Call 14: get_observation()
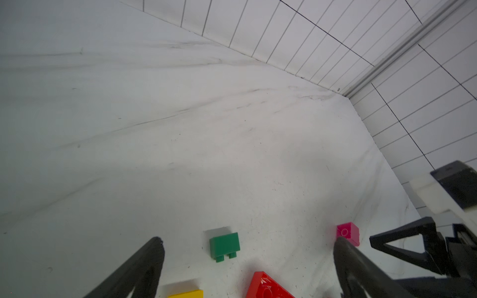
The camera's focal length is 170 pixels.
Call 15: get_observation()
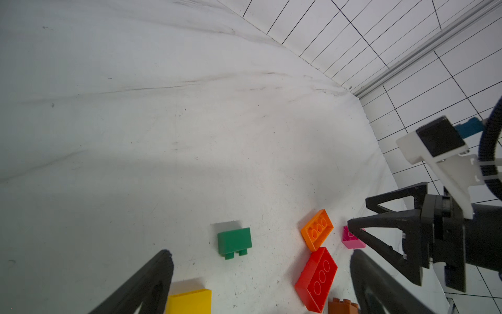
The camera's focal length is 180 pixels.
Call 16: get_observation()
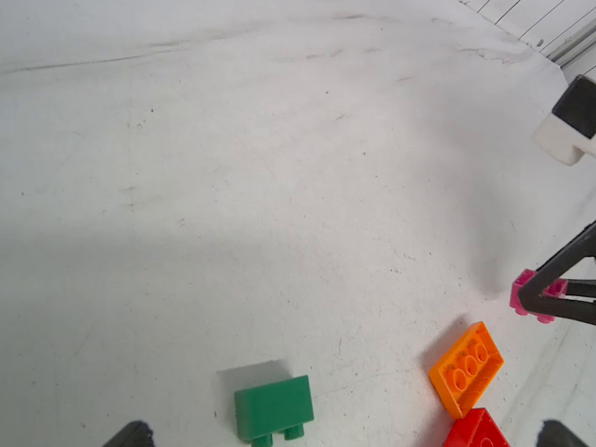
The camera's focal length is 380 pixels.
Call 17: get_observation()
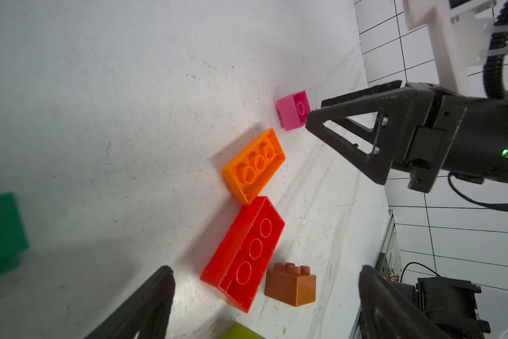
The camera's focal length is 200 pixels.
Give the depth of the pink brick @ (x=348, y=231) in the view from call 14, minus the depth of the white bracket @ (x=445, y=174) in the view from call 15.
11.9 centimeters

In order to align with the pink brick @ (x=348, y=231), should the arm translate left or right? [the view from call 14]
Right

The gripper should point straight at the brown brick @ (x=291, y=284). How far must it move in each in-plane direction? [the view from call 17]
2.1 centimeters right, 6.5 centimeters down

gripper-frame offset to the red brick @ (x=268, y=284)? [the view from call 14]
2.4 centimeters right, 12.5 centimeters down, 4.2 centimeters forward

